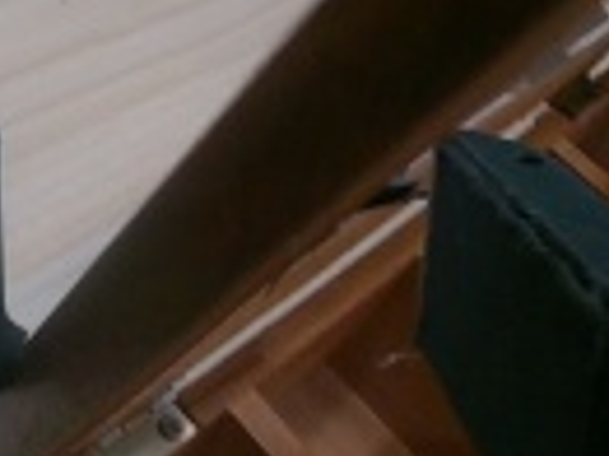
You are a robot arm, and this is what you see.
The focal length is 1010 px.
[request] Give me the depth of point <132, 174>.
a: 0.593 metres
b: 0.276 metres
[reply] b
[request] Give me the depth of point <485, 286>.
a: 0.163 metres
b: 0.292 metres
c: 0.091 metres
[reply] c
[request] Give me the depth of point <388, 360>.
a: 0.585 metres
b: 0.268 metres
[reply] b
[request] Give me the depth of point <588, 114>.
a: 0.293 metres
b: 0.157 metres
[reply] a
[request] Give me the depth of point <425, 388>.
a: 0.266 metres
b: 0.129 metres
c: 0.063 metres
[reply] a
